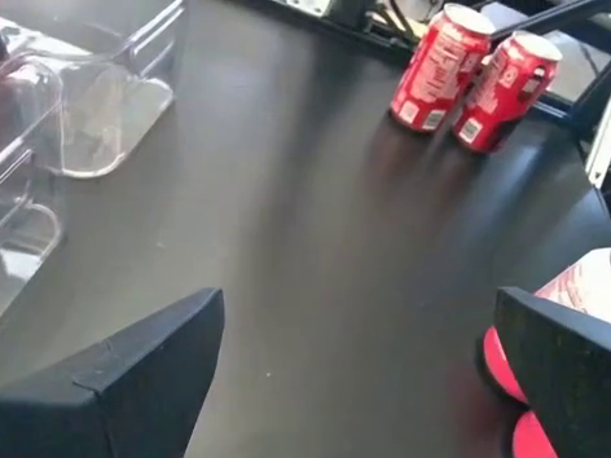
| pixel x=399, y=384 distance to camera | 0.274 m |
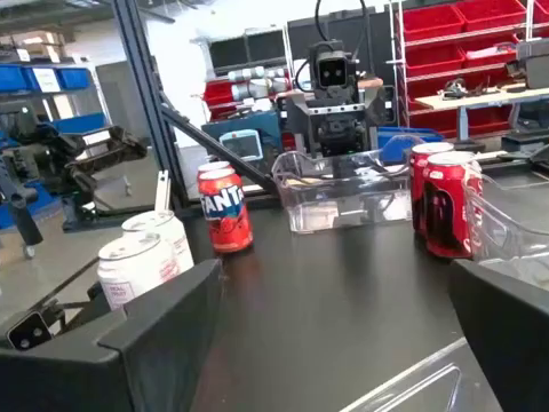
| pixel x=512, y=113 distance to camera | 2.690 m |
